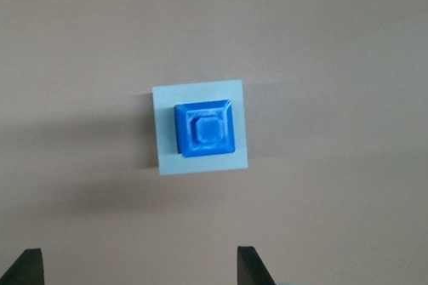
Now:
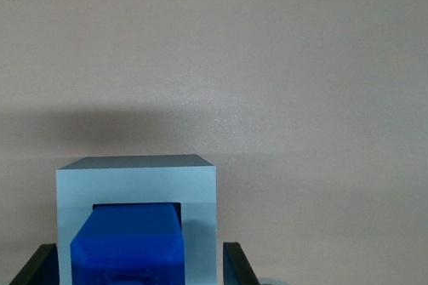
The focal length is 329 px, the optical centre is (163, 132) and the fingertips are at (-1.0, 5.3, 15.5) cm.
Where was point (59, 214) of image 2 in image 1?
[155, 110]
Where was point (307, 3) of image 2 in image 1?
out of view
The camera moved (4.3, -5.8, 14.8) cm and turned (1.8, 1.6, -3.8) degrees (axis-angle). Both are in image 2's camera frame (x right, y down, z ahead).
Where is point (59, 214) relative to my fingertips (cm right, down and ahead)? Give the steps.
In image 1: (155, 110)
Lens distortion: small
Corrected for the turn = (155, 110) rotated by (-1.8, -1.6, 3.8) degrees = (147, 120)
Disparity in y = 120 − 214 = -94 px
Pixels from centre = 120 − 132 = -12 px
Depth = (focal length × move down − pixels from centre × move ahead) / disparity = (329 × (-5.8) − (-12) × 14.8) / (-94) = (-1908.2 − (-177.6)) / (-94) = -1730.6 / (-94) = 18.4 cm
Right of the camera = (x − centre x) × depth / focal length = (59 − 163) × 18.4 / 329 = -5.8 cm
Down from the camera = (y − centre y) × depth / focal length = (214 − 132) × 18.4 / 329 = 4.6 cm
From the fingertips = (right, down, depth) − fingertips = (-5.8, 4.6, 18.4) − (-1.0, 5.3, 15.5) = (-4.8, -0.7, 2.9) cm
Between the fingers? no
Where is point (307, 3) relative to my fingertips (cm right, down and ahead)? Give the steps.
In image 1: out of view, so can't triangulate
Estimated depth ≈ 26.9 cm
Right of the camera = (x − centre x) × depth / focal length = (307 − 163) × 26.9 / 329 = 11.8 cm
Down from the camera = (y − centre y) × depth / focal length = (3 − 132) × 26.9 / 329 = -10.5 cm
From the fingertips = (right, down, depth) − fingertips = (11.8, -10.5, 26.9) − (-1.0, 5.3, 15.5) = (12.8, -15.8, 11.4) cm
Between the fingers? no
